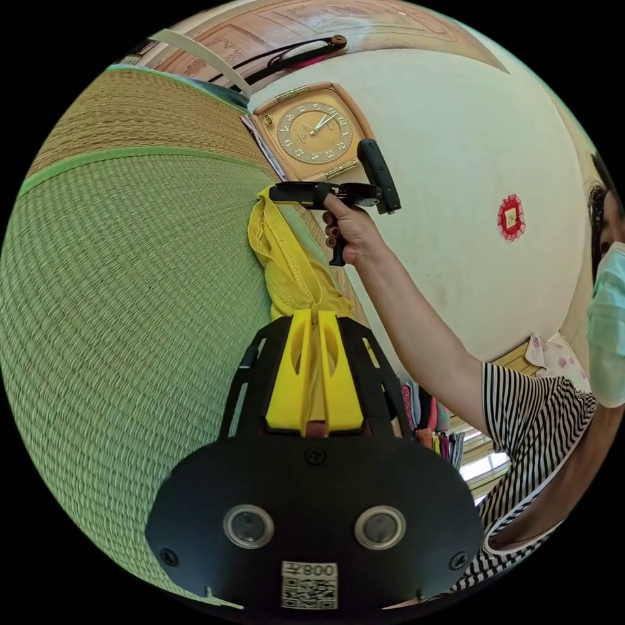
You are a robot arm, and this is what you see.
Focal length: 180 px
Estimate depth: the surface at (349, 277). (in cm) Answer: roughly 94.5 centimeters
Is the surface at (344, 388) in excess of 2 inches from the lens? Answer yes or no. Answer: yes
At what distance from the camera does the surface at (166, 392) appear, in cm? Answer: roughly 8.9 centimeters
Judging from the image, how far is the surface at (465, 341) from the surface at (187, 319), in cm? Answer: roughly 179.3 centimeters
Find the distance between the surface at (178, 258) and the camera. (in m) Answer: roughly 0.130 meters
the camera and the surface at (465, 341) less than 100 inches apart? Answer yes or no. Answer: yes
